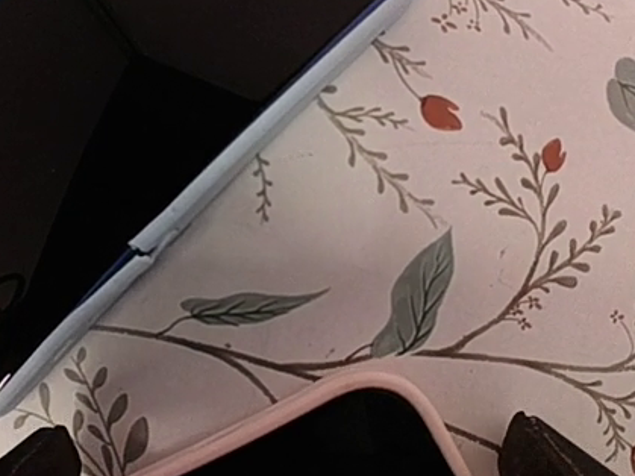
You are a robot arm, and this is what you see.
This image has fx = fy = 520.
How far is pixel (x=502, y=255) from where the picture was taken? 105 mm
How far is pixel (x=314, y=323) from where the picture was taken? 104 mm
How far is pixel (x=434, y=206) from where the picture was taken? 106 mm
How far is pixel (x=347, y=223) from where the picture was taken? 105 mm
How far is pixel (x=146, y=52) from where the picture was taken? 94 mm
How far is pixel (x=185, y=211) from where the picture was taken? 93 mm
